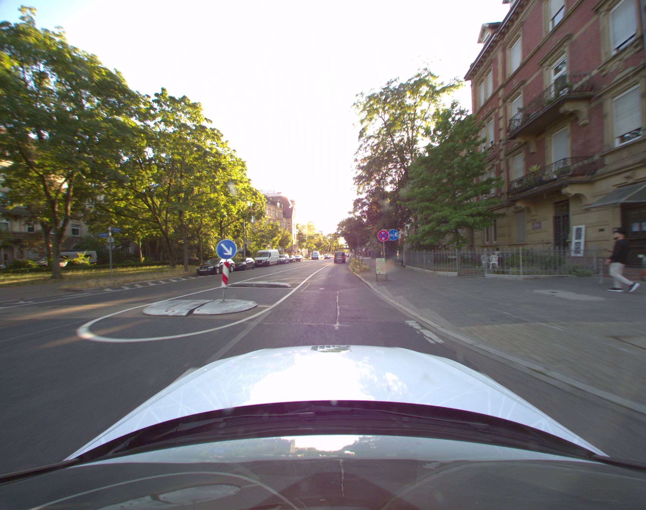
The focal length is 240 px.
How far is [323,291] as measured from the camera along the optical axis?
10.9 meters

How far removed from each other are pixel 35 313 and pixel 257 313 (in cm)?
694

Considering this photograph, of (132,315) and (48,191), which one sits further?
(48,191)

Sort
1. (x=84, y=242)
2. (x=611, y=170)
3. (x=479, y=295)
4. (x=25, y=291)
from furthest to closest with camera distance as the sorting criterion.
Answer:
(x=84, y=242), (x=25, y=291), (x=611, y=170), (x=479, y=295)

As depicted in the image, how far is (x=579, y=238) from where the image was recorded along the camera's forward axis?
11100mm

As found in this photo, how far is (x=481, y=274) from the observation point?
499 inches

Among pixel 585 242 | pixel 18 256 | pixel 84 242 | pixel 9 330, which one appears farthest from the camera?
pixel 84 242

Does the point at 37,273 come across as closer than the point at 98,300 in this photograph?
No

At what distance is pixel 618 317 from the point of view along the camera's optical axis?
495 cm

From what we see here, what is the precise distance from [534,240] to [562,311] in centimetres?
1073

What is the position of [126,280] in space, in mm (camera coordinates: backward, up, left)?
(-15954, -1718, 13269)

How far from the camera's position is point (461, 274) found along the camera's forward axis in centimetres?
1276

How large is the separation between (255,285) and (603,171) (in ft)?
51.6

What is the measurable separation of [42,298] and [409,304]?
16.2 m

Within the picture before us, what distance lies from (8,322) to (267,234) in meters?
33.0

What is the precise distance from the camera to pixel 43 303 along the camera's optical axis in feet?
32.1

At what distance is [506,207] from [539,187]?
13.6ft

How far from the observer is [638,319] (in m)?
4.80

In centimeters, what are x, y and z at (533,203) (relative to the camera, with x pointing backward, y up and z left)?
(-1360, 277, -1162)

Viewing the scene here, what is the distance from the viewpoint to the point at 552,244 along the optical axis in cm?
1272

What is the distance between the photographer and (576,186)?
34.9ft

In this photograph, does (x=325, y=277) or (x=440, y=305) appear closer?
(x=440, y=305)

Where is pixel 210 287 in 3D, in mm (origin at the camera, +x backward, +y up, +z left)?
(-12520, -1745, 6068)
